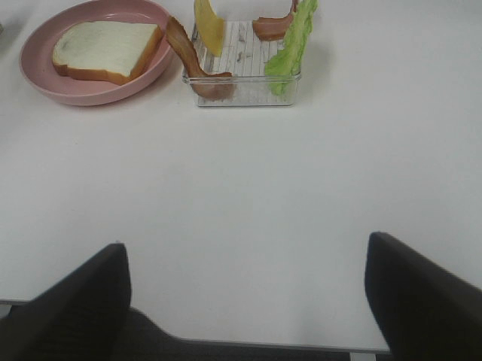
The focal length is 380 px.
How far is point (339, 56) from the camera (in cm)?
47.8
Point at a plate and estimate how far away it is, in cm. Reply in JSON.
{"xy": [64, 89], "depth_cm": 47.6}
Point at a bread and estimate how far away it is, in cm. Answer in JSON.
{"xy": [113, 52], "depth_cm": 48.5}
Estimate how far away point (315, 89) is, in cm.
44.9
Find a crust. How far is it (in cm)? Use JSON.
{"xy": [80, 74], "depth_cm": 47.7}
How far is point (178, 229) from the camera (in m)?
0.359
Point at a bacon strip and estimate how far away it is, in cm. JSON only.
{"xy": [269, 29], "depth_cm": 51.4}
